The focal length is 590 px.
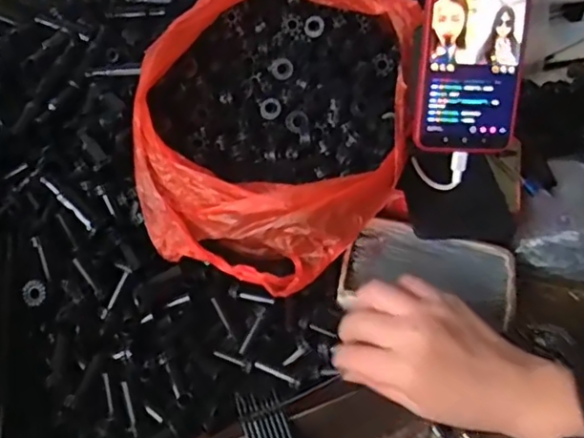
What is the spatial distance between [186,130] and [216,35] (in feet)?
0.33

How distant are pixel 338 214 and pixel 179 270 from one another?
0.429ft

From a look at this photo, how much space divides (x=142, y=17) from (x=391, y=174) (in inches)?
14.29

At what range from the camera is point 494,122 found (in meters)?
0.46

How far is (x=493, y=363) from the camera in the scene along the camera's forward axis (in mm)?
363

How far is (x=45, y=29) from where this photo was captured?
583 millimetres

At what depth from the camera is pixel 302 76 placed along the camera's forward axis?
49.9cm

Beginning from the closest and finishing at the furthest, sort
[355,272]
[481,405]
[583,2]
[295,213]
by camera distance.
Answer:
[481,405] → [295,213] → [355,272] → [583,2]

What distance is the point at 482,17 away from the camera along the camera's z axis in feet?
1.42

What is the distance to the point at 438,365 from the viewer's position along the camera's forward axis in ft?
1.18

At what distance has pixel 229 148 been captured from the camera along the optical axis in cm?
47.8

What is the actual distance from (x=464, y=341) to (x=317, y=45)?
10.82 inches

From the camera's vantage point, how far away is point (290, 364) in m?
0.44

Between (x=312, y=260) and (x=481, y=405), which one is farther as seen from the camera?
(x=312, y=260)

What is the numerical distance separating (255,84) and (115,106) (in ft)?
0.43

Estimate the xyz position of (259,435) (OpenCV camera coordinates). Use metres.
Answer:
(-0.023, 0.139, 0.391)

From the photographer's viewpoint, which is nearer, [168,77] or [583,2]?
[168,77]

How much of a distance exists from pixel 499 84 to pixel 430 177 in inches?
3.52

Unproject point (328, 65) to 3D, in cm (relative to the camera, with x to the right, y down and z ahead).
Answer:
(3.0, -13.1, 49.1)

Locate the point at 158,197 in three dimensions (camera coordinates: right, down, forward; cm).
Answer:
(-10.8, -1.8, 46.5)

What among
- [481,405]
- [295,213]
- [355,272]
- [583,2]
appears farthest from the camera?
[583,2]

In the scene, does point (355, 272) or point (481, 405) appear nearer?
point (481, 405)

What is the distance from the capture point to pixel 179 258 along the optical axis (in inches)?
18.14
